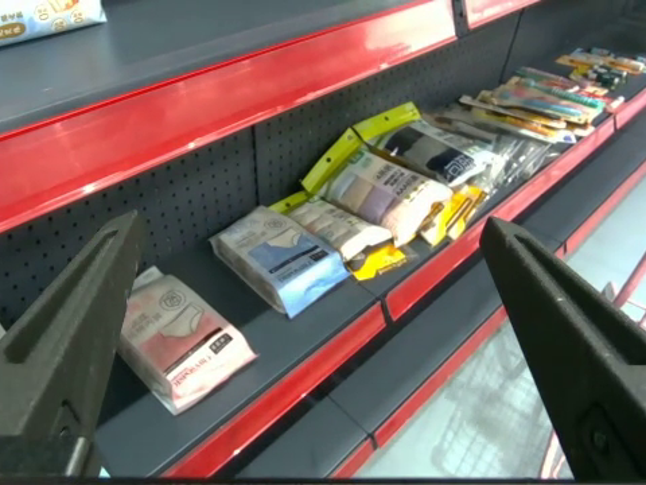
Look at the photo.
- what is distance of the surface at <234, 249> to the camera
Use centimeters. Digits only.
= 69.5
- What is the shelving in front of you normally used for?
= It is used to display and store goods for shoppers.
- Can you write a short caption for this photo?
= A gripper reaches toward packaged goods on a dark store shelf with red edging.
- Would the packets at <175, 344> be farther from the viewpoint than the surface at <141, 92>?
= yep
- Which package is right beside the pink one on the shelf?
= The blue and white package
- Check whether the distance from the camera to the surface at <234, 218> is below 100 cm.
= yep
